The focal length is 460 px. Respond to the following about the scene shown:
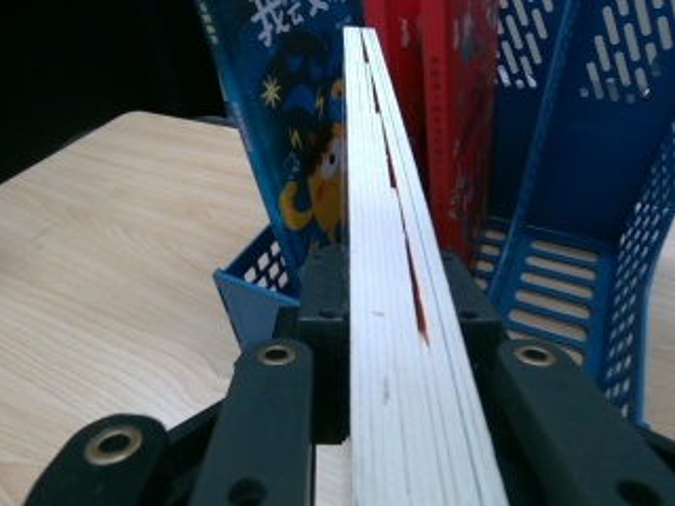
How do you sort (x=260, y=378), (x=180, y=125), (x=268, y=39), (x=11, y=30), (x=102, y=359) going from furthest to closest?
1. (x=11, y=30)
2. (x=180, y=125)
3. (x=102, y=359)
4. (x=268, y=39)
5. (x=260, y=378)

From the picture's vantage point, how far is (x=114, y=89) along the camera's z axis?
1.685 meters

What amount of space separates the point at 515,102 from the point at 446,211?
185 mm

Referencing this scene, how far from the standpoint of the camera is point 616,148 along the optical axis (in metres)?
0.368

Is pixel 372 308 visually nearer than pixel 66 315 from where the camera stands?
Yes

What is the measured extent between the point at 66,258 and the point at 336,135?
327 mm

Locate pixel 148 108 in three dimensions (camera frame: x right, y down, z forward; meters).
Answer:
(-0.721, -0.552, 1.747)

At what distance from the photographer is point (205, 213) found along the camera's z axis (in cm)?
51.2

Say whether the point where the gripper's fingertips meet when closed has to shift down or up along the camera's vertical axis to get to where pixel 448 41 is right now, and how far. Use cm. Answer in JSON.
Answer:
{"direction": "up", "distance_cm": 10.3}

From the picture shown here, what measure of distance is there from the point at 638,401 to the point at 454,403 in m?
0.206

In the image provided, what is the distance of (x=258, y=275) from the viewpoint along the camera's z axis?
34.4 cm

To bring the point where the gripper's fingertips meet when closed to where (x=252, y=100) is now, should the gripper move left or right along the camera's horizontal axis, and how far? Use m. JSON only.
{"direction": "left", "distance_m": 0.055}

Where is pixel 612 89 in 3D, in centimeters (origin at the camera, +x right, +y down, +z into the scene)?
(20.9, -12.4, 34.4)

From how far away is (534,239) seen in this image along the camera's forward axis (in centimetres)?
43.4

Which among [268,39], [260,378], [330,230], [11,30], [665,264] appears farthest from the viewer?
[11,30]

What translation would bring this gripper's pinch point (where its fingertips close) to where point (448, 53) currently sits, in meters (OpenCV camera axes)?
(0.041, -0.098, 0.097)

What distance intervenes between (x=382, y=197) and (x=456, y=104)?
0.161 metres

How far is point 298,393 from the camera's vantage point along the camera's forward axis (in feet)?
0.208

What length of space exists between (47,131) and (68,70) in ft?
0.727

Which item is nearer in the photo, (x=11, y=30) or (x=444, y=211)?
(x=444, y=211)

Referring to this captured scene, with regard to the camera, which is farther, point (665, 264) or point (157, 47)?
point (157, 47)

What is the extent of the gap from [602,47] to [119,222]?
489mm

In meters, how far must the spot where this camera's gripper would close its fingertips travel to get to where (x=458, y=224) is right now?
0.200

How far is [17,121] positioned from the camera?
1.447m

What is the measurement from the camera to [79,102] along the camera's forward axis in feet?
5.277

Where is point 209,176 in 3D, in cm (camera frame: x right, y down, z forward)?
(-15.9, -9.6, 57.2)

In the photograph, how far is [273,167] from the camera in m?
0.271
